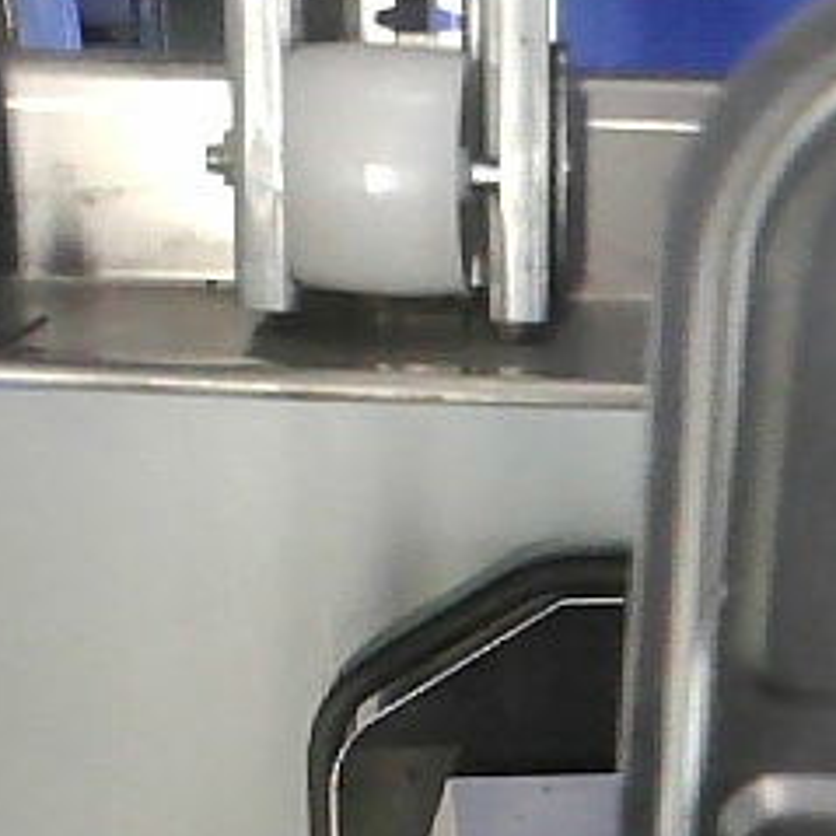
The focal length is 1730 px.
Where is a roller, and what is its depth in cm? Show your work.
Location: (376, 117)
Endpoints: (376, 47), (376, 292)
Span in pixels = 292 − 47 = 245 px
Physical span ≈ 3.0 cm
Distance = focal length × physical span ÷ span in pixels = 1730 × 3.0 ÷ 245 = 21.2 cm
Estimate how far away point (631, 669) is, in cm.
11.6
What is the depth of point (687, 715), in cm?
11.6
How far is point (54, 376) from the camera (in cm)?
21.8
